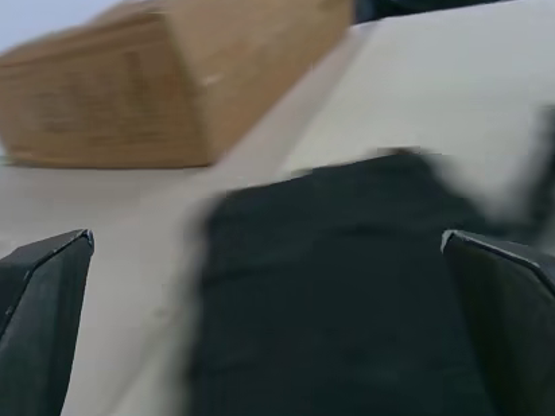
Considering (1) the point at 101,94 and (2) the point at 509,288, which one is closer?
(2) the point at 509,288

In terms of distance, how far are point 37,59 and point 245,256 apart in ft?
1.044

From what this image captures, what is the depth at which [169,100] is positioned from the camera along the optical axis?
1.454ft

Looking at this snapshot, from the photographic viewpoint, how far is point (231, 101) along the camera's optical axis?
0.476 metres

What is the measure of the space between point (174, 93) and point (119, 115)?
6.6 centimetres

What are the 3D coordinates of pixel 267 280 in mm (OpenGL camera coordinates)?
(-5, -37, -268)

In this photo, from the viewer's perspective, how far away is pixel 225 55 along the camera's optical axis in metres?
0.468

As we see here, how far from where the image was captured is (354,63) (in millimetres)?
625

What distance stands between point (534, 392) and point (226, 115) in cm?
41.8

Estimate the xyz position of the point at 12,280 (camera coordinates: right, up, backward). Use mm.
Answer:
(-36, -10, -68)

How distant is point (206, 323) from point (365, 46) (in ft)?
1.670

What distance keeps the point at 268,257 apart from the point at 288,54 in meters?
0.351

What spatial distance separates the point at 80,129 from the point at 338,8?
39.2 centimetres

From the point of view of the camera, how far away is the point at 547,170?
0.856 feet

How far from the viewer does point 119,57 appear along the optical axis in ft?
1.432

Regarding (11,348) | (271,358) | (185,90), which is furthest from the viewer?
(185,90)

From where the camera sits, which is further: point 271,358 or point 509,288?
point 271,358

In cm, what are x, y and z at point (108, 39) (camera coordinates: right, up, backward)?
(-13.9, 13.9, -43.1)

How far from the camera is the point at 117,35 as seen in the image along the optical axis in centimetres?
42.6

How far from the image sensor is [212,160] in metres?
0.462

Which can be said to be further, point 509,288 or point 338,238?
point 338,238

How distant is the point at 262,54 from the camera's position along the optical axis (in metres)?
0.526

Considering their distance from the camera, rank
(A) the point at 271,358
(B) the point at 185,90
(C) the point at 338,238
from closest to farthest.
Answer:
(A) the point at 271,358 → (C) the point at 338,238 → (B) the point at 185,90
